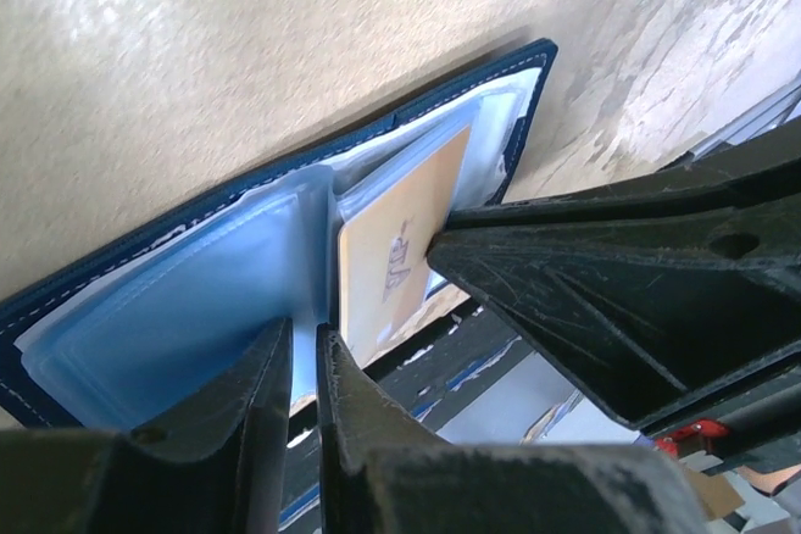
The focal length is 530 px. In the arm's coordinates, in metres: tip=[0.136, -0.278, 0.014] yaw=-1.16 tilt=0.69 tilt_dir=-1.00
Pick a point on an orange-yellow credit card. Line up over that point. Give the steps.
Orange-yellow credit card: pixel (385, 235)
Going straight down, the gripper lands at: (283, 311)
Error right in the image: about 0.027 m
Error up in the image: about 0.023 m
Image right, in the arm's axes = (cos(yaw), sin(yaw)) = (cos(-1.16), sin(-1.16)) = (0.399, -0.917)
Image up, in the arm's axes = (-sin(yaw), cos(yaw)) = (0.917, 0.399)
Move = error right * image right + error up * image up = 0.027 * (0.399, -0.917) + 0.023 * (0.917, 0.399) = (0.032, -0.016) m
Goal = tip + move = (0.136, -0.278) + (0.032, -0.016) = (0.168, -0.294) m
Length of the move = sqrt(0.032^2 + (-0.016)^2) = 0.036 m
Lined up before the move (within 0.02 m)? 0.036 >= 0.02, so no
